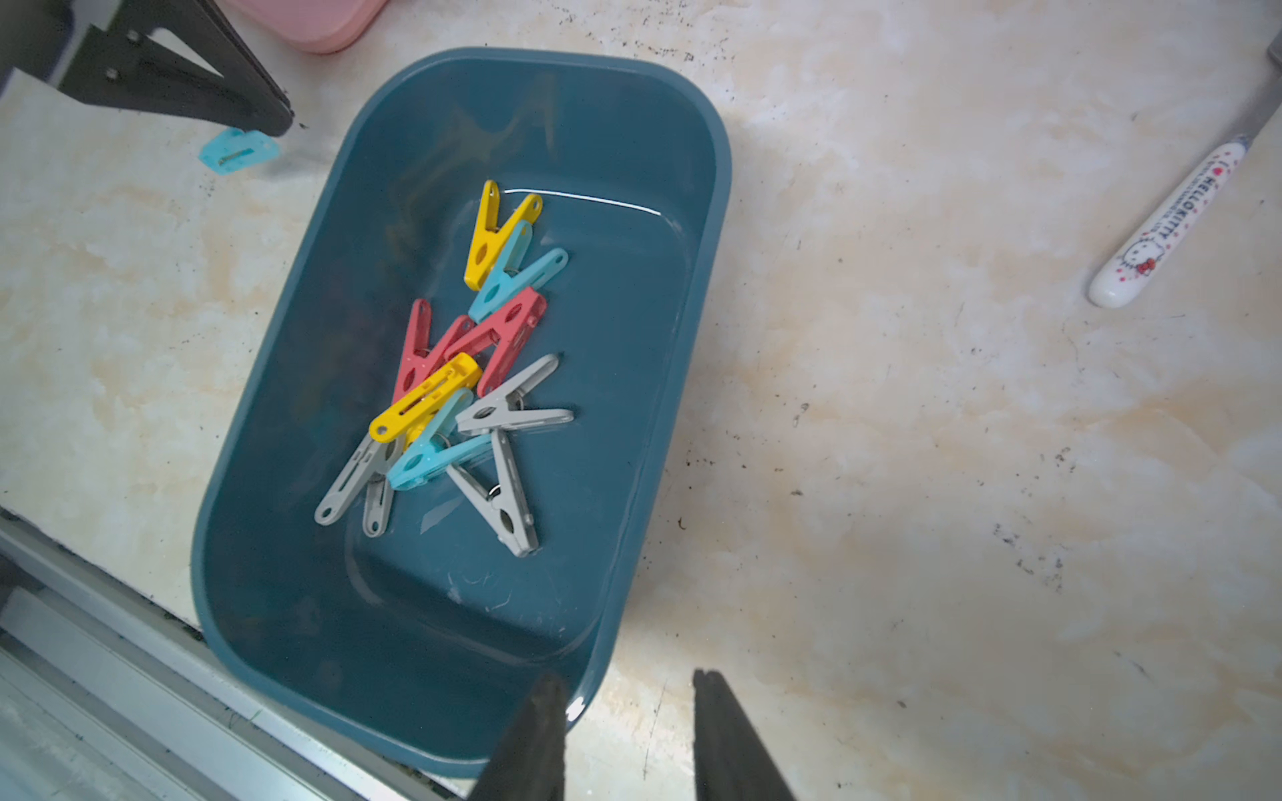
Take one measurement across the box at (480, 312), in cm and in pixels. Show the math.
Actual span ≈ 26.5 cm
Opposite edges: (360, 743), (554, 53)
Apparent span = √((554 − 360)² + (743 − 53)²) = 717 px
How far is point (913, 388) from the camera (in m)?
0.193
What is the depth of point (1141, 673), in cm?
16.1
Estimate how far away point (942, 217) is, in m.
0.204
